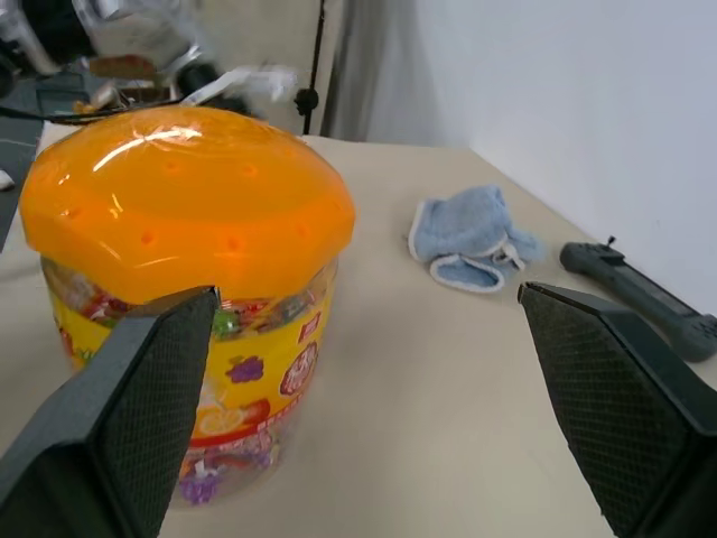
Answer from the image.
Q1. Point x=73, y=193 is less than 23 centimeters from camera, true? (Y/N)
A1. Y.

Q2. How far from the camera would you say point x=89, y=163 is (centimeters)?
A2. Roughly 17.5 centimeters.

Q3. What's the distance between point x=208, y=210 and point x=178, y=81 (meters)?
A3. The distance is about 0.239 meters.

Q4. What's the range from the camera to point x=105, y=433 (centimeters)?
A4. 5.5 centimeters, roughly.

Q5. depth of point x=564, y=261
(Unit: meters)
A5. The camera is 0.610 meters from point x=564, y=261.

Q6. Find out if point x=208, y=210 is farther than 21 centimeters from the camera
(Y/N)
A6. N.

